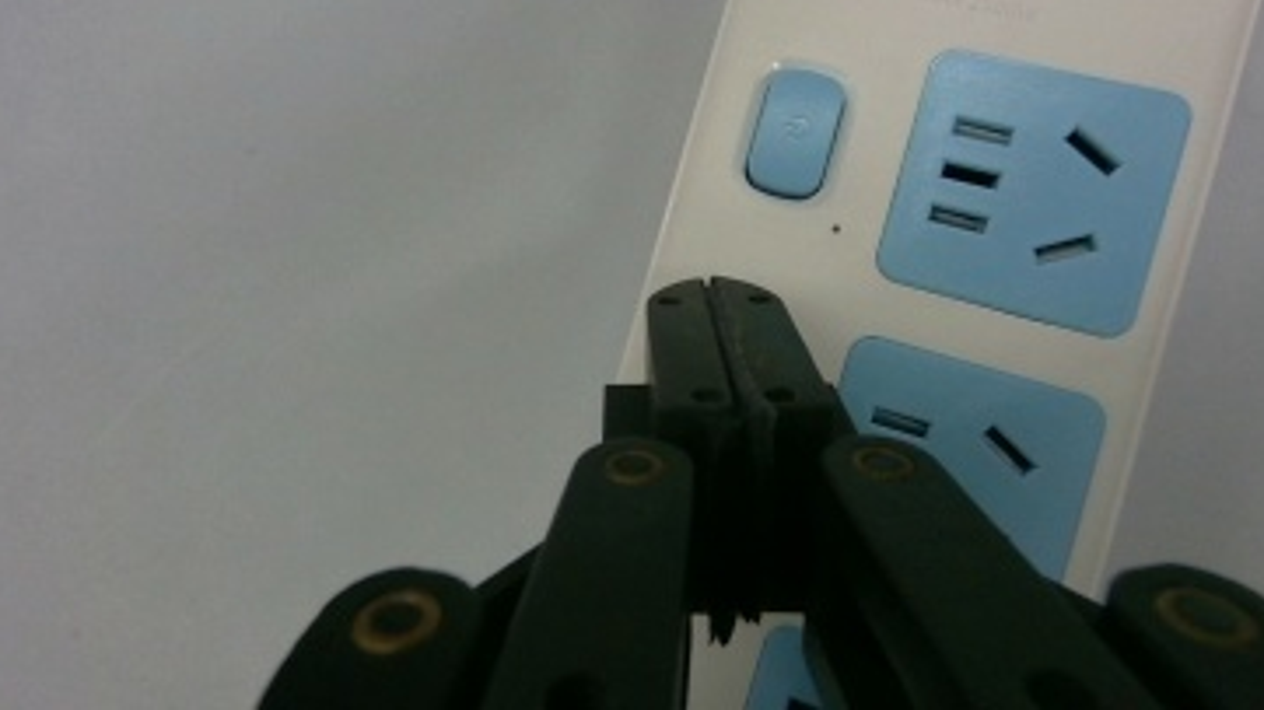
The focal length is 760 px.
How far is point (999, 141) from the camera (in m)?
0.104
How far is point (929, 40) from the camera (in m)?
0.107
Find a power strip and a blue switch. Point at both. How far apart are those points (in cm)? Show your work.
Power strip: at (992, 134), depth ≈ 10.5 cm
Blue switch: at (796, 134), depth ≈ 10.9 cm
Difference in the image plane ≈ 2.7 cm
Depth difference = 10.9 - 10.5 = 0.4 cm
Total distance = √(difference in the image plane² + depth difference²) = √(2.7² + 0.4²) = 2.7 cm
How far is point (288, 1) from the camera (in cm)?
16.4
